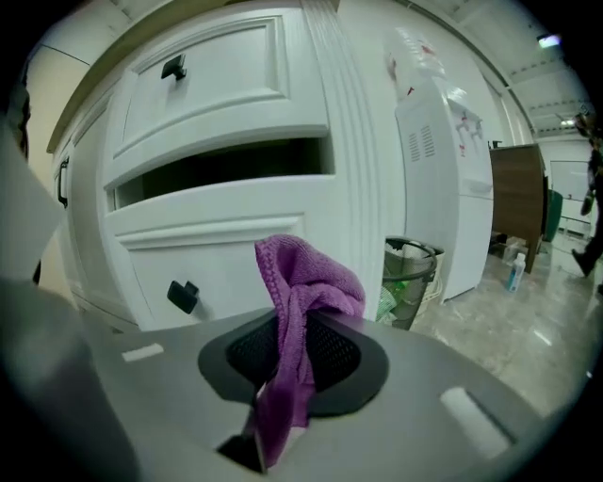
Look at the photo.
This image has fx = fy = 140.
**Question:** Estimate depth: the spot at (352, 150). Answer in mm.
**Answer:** 107

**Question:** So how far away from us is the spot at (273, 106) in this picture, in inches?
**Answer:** 3.6

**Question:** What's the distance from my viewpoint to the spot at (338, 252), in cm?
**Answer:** 12.1

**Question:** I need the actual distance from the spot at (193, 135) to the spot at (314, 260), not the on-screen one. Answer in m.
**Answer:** 0.150

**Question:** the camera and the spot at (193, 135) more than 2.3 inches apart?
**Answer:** Yes.

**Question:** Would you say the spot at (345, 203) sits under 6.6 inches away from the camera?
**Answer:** Yes.

